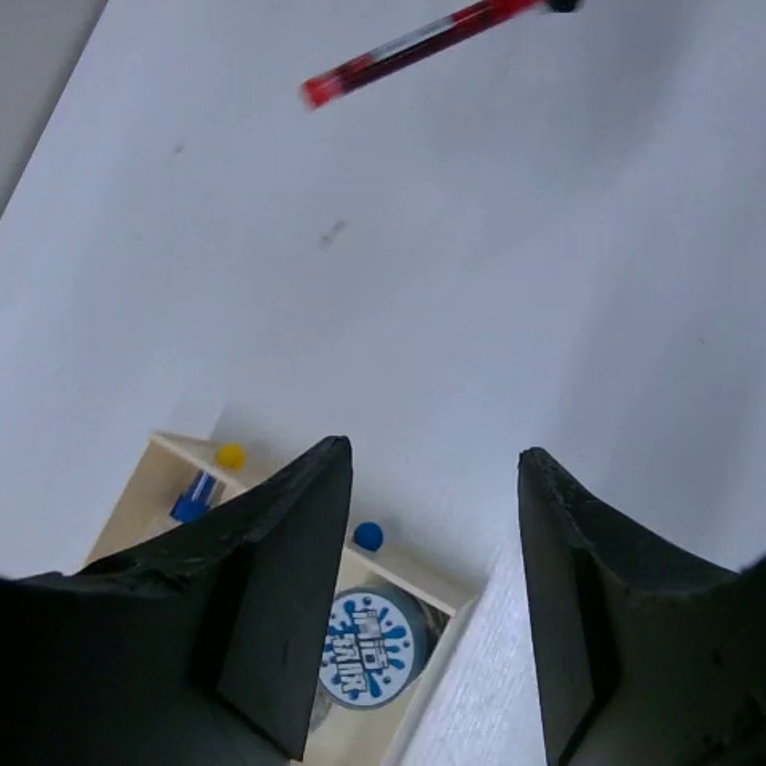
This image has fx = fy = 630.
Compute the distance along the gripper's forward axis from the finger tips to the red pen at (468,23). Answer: 17.0 centimeters
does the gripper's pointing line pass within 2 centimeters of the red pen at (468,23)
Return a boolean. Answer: false
